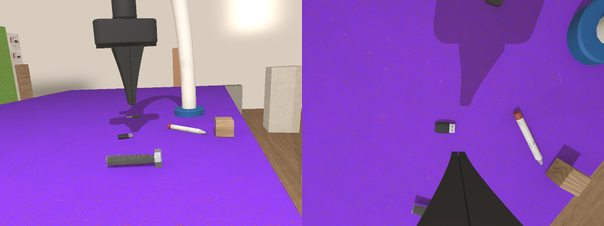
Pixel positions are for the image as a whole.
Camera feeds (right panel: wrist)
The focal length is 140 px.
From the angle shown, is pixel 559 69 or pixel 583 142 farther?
pixel 583 142

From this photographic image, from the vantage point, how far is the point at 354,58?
0.20 metres

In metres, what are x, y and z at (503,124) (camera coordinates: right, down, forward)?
(0.083, 0.019, 0.224)

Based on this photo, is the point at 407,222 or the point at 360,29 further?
the point at 407,222

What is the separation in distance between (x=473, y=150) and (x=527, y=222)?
0.583ft

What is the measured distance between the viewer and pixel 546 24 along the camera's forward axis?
0.660 ft

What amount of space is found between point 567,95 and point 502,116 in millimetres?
107

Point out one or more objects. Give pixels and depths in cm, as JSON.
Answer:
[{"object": "marker", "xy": [528, 136], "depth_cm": 21.7}, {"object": "plug", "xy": [444, 127], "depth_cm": 21.4}, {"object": "block", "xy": [568, 177], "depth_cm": 20.3}]

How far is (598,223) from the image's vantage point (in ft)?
4.15

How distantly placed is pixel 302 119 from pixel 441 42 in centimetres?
24.7

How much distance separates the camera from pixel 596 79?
0.22m

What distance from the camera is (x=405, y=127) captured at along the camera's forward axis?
22.1 cm

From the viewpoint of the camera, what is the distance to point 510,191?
9.60 inches

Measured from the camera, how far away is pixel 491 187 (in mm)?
242

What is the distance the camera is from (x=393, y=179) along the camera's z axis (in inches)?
9.25

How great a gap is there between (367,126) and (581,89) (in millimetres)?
345

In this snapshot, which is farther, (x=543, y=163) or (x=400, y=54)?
(x=543, y=163)

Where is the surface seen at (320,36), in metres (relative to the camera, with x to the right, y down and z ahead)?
(-0.190, -0.110, 0.197)
